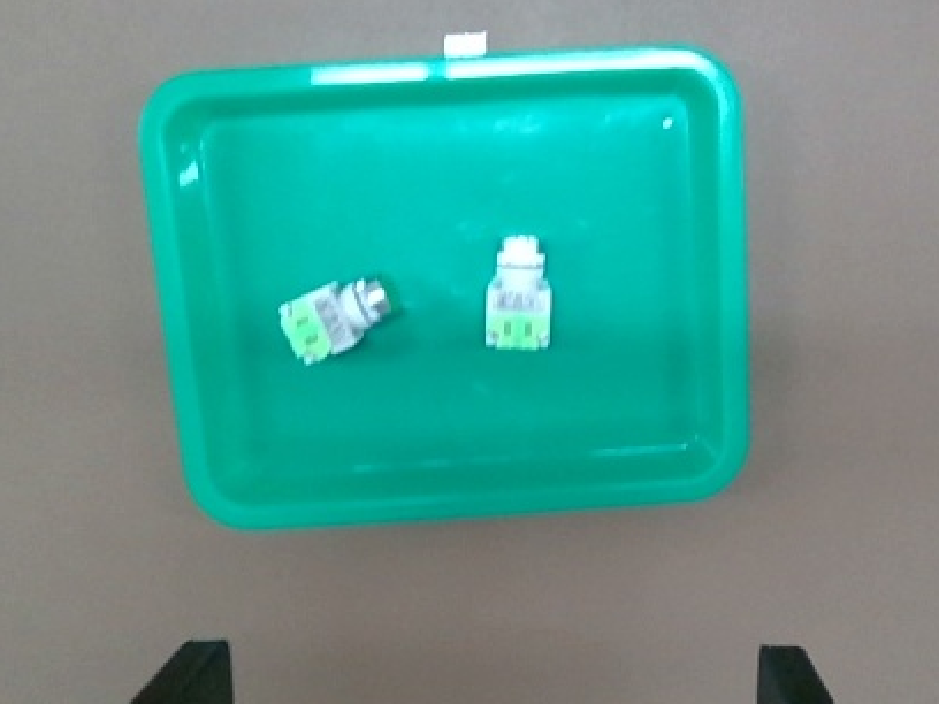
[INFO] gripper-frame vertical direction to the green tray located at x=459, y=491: down
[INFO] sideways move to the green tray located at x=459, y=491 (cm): 4.7 left
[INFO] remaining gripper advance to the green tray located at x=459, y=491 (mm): 364
